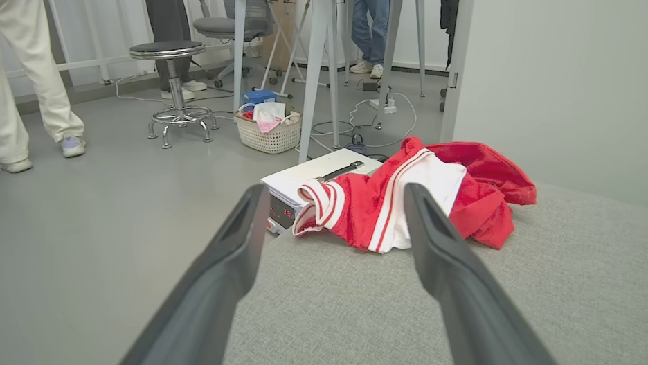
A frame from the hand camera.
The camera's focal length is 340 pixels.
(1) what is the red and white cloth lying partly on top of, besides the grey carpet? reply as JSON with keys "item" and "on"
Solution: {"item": "red and white cloth", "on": "white box-shaped device"}
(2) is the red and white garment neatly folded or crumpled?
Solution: Crumpled, not folded
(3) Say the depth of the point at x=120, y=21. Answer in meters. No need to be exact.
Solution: 2.3
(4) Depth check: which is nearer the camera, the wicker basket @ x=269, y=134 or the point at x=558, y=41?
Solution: point at x=558, y=41
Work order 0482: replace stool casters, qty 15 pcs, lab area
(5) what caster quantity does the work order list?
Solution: The work order lists 15 pcs.
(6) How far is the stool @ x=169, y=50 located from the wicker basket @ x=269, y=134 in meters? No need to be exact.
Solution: 0.6
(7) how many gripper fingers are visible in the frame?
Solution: Two gripper fingers are visible.
